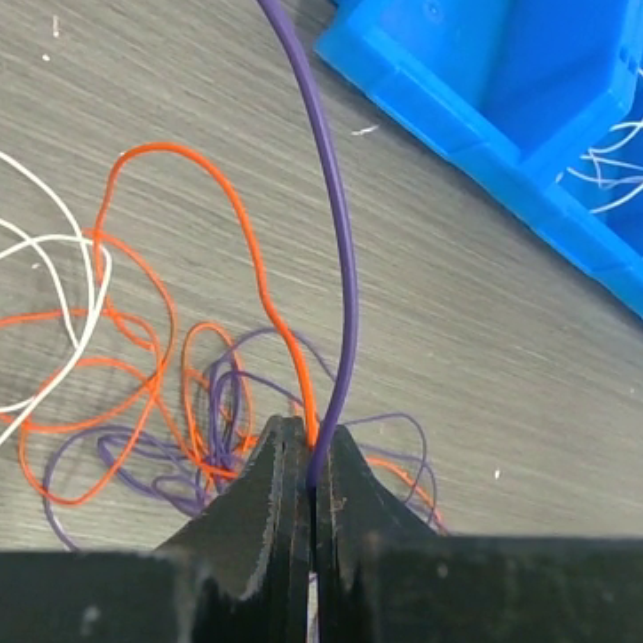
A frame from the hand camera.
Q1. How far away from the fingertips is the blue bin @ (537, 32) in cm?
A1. Around 43.8cm, I'd say.

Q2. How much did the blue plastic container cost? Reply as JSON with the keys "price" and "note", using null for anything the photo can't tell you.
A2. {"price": null, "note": "The photo does not show what the container cost."}

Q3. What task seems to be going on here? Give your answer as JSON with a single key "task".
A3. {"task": "The gripper seems to be picking up or sorting loose, tangled cords"}

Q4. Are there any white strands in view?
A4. Yes, there are white strands.

